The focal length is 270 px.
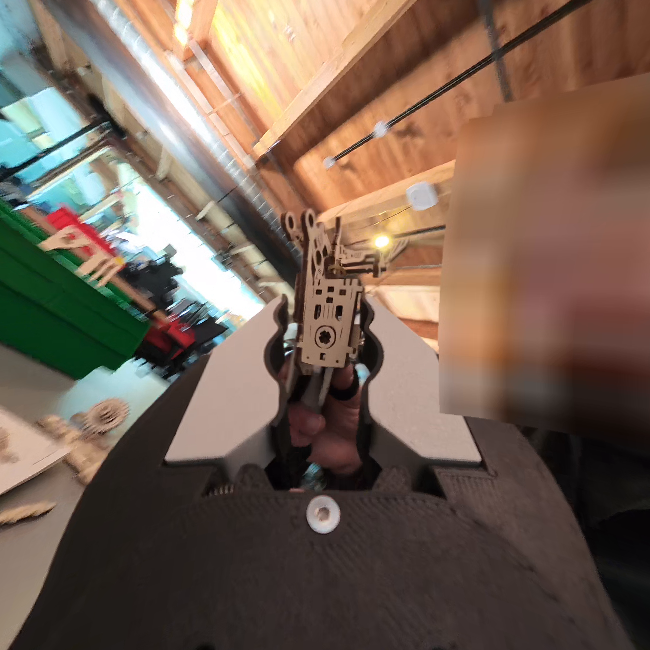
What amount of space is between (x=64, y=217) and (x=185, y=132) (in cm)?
320.9

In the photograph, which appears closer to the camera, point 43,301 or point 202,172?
point 43,301

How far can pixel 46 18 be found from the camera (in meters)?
4.372

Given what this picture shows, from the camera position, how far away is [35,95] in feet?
15.599

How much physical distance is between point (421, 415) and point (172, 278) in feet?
6.180

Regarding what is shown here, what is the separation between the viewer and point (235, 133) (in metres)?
3.819

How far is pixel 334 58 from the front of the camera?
2160 mm

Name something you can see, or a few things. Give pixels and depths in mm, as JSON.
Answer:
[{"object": "wooden model", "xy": [325, 309], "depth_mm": 151}, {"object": "wooden ceiling", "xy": [369, 105], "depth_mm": 2657}]

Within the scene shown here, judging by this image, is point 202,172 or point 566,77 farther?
point 202,172

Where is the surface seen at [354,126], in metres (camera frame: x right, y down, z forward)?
(0.320, -2.120, 2.911)

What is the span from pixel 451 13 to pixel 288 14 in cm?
152.4

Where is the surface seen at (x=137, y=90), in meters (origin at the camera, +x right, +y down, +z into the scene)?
(-2.299, -2.871, 3.340)

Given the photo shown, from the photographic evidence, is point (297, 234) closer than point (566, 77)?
Yes

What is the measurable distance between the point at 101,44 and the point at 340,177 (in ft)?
10.148

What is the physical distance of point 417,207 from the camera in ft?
8.688

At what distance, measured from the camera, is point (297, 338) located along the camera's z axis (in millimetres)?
158

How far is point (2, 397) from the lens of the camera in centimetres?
21.6

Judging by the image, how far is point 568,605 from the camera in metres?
0.042
